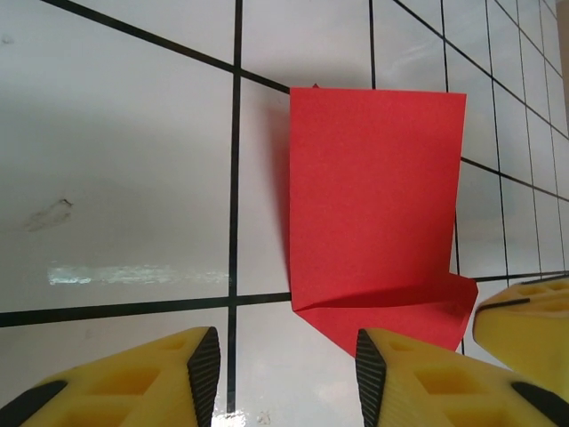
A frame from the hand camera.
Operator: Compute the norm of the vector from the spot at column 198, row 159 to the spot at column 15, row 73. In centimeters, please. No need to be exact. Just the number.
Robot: 6
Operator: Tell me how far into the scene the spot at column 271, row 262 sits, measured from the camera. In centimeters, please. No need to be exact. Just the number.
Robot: 16
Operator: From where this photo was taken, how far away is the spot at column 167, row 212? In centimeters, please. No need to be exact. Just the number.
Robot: 13
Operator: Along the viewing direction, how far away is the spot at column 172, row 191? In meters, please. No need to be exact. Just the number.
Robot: 0.13
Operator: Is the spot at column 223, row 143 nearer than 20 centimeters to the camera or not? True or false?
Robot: true
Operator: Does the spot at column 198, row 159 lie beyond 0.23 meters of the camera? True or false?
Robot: false
